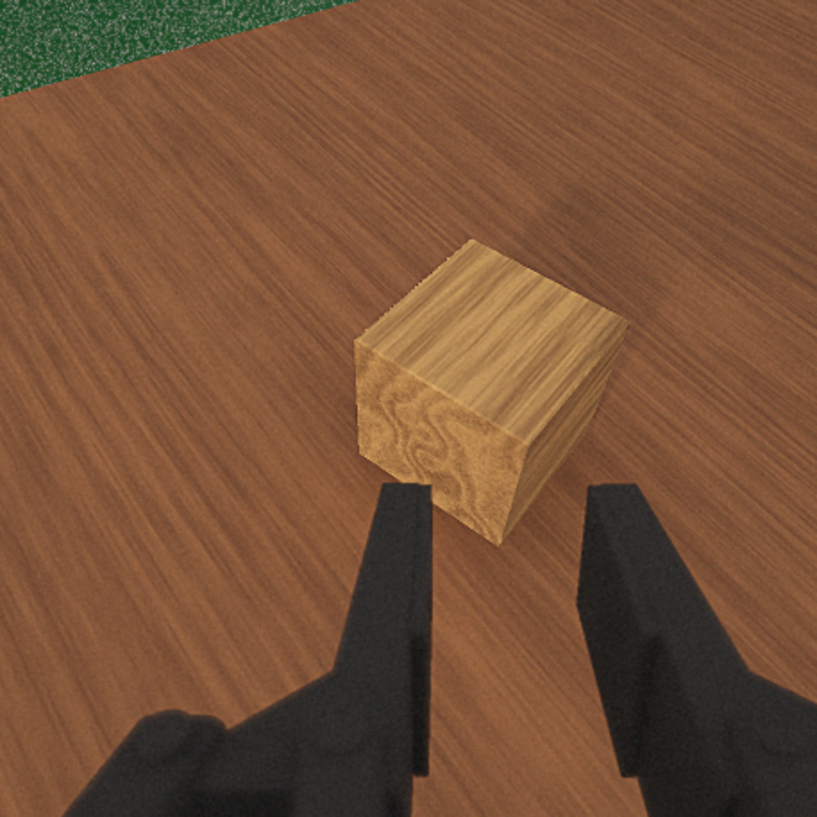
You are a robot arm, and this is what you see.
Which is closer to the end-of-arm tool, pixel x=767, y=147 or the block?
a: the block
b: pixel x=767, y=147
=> a
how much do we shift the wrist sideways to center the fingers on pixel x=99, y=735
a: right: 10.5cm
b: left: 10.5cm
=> b
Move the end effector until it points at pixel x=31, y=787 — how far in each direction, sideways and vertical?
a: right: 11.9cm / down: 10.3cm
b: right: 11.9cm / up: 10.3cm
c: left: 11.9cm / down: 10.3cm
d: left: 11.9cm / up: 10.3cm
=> c
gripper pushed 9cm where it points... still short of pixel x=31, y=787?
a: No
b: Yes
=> a
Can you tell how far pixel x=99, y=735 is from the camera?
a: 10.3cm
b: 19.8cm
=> b
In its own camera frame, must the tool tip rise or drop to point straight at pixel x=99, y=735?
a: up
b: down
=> b
